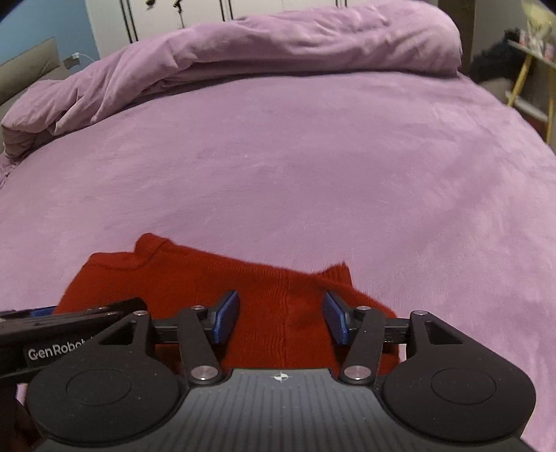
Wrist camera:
What's the length of the vector from pixel (163, 207) to pixel (191, 332)?
[A] 8.0 inches
[B] 15.3 inches
Answer: A
Tell me the distance from the viewpoint to pixel (481, 261).
[A] 6.2 inches
[B] 9.7 inches
Answer: A
Tell me whether pixel (191, 332) is closer to the camera than pixel (309, 341).
[A] Yes
[B] No
Answer: A
Given pixel (174, 185) and pixel (278, 111), return the one farther from the camera.
[A] pixel (174, 185)
[B] pixel (278, 111)
Answer: B
Of pixel (142, 48) and pixel (163, 207), which is a longer way from the camera?
[A] pixel (163, 207)
[B] pixel (142, 48)
Answer: B
Calculate the distance from pixel (481, 261) to pixel (309, 341).
[A] 6.0 inches
[B] 10.2 inches
Answer: A
